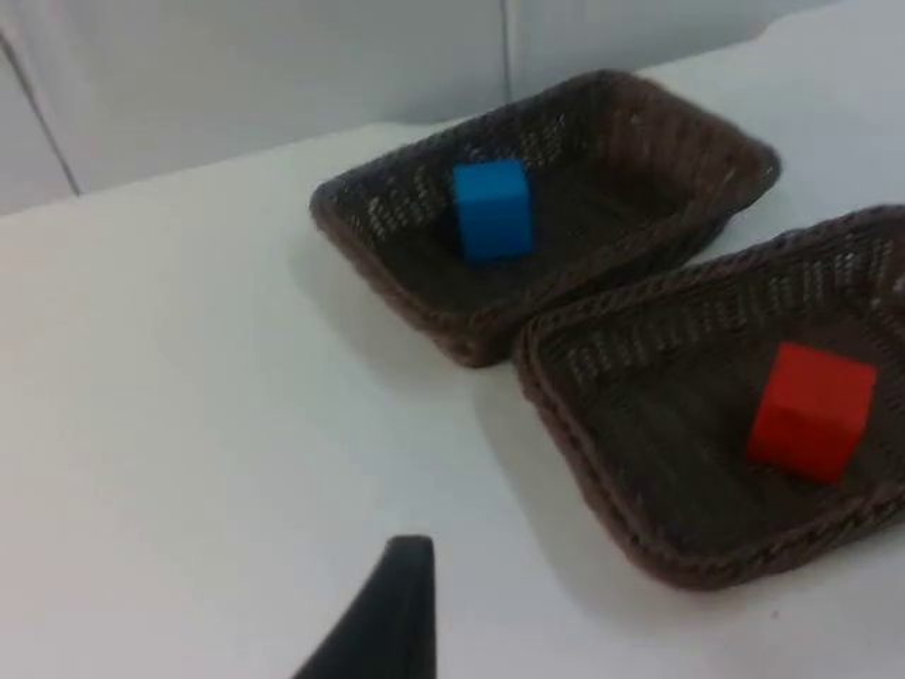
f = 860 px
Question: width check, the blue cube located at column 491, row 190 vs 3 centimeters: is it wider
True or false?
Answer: true

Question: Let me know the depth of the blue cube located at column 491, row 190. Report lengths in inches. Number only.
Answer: 23.1

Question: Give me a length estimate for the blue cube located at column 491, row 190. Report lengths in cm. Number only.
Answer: 6.7

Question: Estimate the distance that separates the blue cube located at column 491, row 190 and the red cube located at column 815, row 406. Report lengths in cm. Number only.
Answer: 25.4

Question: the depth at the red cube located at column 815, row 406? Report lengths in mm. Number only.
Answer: 445

